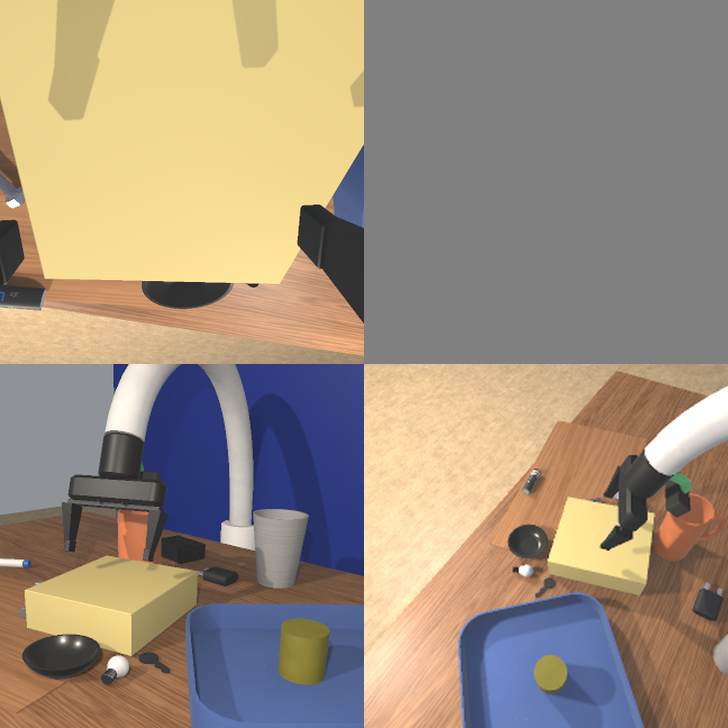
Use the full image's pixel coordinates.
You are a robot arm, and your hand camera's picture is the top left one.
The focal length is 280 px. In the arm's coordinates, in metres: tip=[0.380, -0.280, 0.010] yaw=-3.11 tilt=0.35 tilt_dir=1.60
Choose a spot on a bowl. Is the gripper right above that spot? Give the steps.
Bowl: at (185, 293)
Where the gripper would land: (157, 180)
Error right in the image ≈ 0.022 m
Error up in the image ≈ -0.172 m
Image right, in the arm's axes = (cos(yaw), sin(yaw)) = (cos(-3.11), sin(-3.11)) = (-1.000, -0.032)
Image up, in the arm's axes = (-sin(yaw), cos(yaw)) = (0.032, -1.000)
Move = error right × image right + error up × image up = 0.022 × (-1.000, -0.032) + (-0.172) × (0.032, -1.000) = (-0.028, 0.171) m
Goal = tip + move = (0.380, -0.280) + (-0.028, 0.171) = (0.352, -0.109) m
Length of the move = √((-0.028)² + 0.171²) = 0.173 m
Lined up (within 0.02 m)? 0.173 ≥ 0.02, so no
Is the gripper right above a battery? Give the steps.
Battery: at (19, 298)
Where the gripper would land: (157, 180)
Error right in the image ≈ -0.127 m
Error up in the image ≈ -0.160 m
Image right, in the arm's axes = (cos(yaw), sin(yaw)) = (cos(-3.11), sin(-3.11)) = (-1.000, -0.032)
Image up, in the arm's axes = (-sin(yaw), cos(yaw)) = (0.032, -1.000)
Move = error right × image right + error up × image up = -0.127 × (-1.000, -0.032) + (-0.160) × (0.032, -1.000) = (0.122, 0.164) m
Goal = tip + move = (0.380, -0.280) + (0.122, 0.164) = (0.502, -0.116) m
Length of the move = √(0.122² + 0.164²) = 0.204 m
Lined up (within 0.02 m)? 0.204 ≥ 0.02, so no
